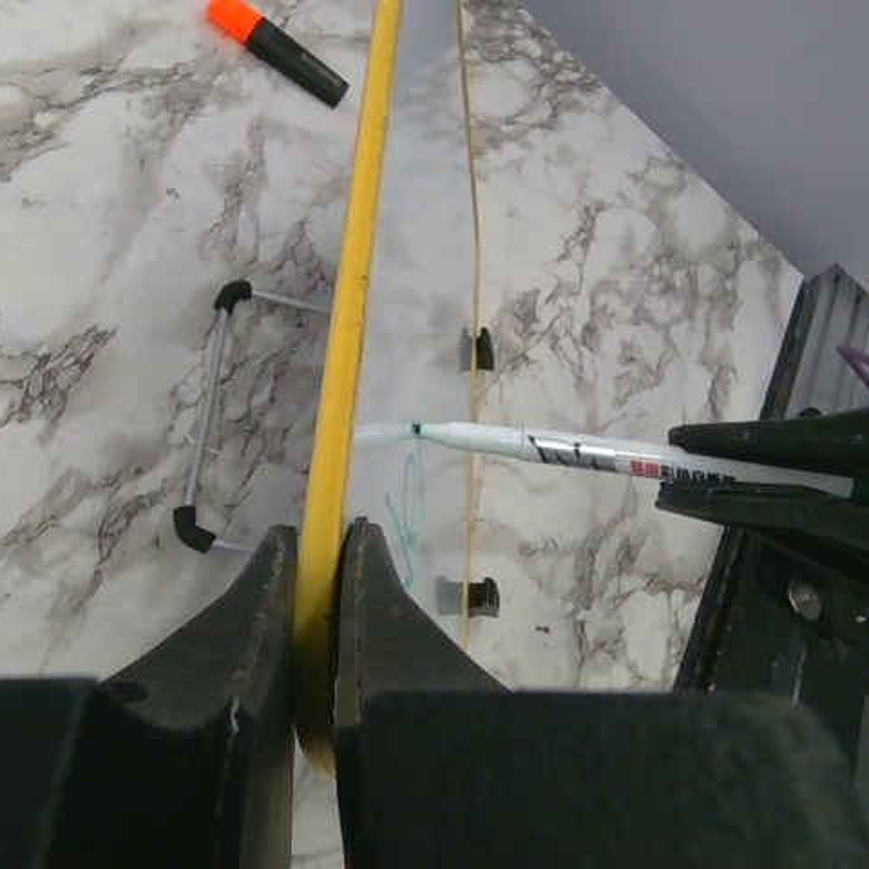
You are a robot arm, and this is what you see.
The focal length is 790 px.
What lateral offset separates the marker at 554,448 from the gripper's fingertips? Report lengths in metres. 0.062 right
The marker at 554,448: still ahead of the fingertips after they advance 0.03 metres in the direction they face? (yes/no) yes
